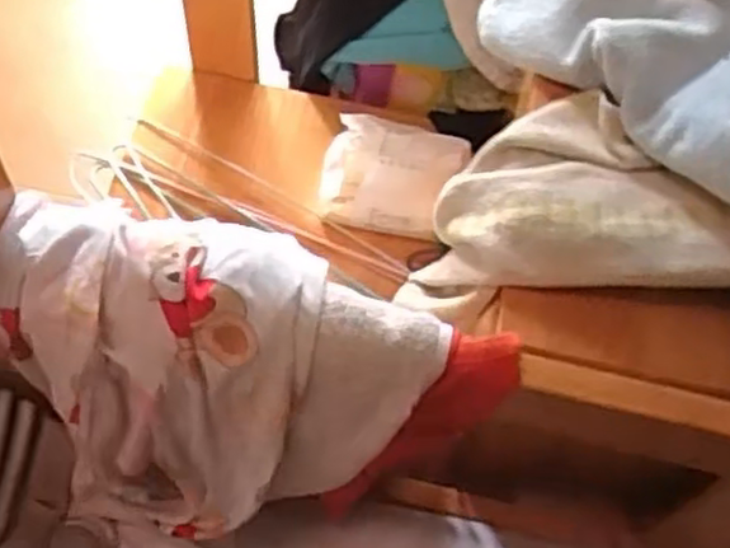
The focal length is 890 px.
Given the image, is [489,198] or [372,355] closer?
[372,355]

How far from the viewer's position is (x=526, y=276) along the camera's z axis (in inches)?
21.48

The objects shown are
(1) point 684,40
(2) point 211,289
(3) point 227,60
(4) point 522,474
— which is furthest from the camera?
(3) point 227,60

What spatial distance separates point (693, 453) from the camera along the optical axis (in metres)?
0.526

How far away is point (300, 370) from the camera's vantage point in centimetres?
49.5

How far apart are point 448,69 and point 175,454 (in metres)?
0.538

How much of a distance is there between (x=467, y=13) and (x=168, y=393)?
0.506 m

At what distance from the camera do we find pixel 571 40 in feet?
2.050

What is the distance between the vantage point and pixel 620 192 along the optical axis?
0.565 meters

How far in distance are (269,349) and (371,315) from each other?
0.058m

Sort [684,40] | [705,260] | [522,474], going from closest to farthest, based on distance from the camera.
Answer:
[705,260], [684,40], [522,474]

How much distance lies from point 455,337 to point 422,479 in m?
0.268

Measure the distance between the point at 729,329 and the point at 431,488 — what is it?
0.276 metres

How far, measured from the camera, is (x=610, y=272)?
53.9 centimetres

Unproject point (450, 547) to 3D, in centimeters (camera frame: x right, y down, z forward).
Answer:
(6.2, 20.1, 67.0)

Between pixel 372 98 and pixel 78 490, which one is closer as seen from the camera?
pixel 78 490

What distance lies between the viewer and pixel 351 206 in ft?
2.810

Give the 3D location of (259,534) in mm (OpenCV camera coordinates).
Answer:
(-76, 187, 648)

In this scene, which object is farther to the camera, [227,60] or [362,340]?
[227,60]

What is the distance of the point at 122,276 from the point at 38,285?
1.84 inches

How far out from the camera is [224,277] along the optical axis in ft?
1.575

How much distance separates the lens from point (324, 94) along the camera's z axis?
0.971 m

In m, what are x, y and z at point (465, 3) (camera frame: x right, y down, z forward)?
(0.094, -0.254, 0.837)
